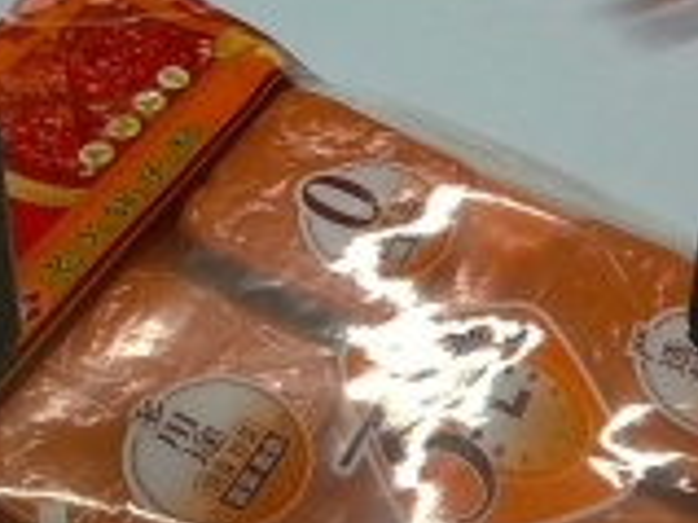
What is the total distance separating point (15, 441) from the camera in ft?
0.581

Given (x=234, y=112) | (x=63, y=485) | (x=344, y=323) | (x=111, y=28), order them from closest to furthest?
(x=63, y=485)
(x=344, y=323)
(x=234, y=112)
(x=111, y=28)

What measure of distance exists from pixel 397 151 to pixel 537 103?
67 mm

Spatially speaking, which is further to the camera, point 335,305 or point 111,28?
point 111,28

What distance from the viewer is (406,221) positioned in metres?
0.220

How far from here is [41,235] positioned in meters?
0.217

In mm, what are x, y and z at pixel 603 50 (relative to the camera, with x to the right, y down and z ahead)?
(80, -67, 303)

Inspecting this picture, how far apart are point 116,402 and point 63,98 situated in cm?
10.0

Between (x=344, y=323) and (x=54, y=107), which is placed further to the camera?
(x=54, y=107)

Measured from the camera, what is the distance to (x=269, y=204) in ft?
0.720

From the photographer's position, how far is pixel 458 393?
193 mm

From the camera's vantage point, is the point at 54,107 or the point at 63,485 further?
the point at 54,107

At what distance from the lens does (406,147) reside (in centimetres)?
23.6

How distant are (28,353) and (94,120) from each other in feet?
0.253

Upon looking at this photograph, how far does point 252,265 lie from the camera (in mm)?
209

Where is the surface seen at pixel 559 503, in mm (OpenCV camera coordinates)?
(38, 44, 180)

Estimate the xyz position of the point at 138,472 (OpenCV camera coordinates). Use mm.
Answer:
(-39, 38, 175)

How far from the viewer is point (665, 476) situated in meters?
0.187

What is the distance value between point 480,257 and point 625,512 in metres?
0.063

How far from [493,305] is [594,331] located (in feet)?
0.072

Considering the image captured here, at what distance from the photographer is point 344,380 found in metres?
0.193

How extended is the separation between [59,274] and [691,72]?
0.673 feet

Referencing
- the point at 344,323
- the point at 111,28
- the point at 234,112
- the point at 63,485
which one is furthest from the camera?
the point at 111,28
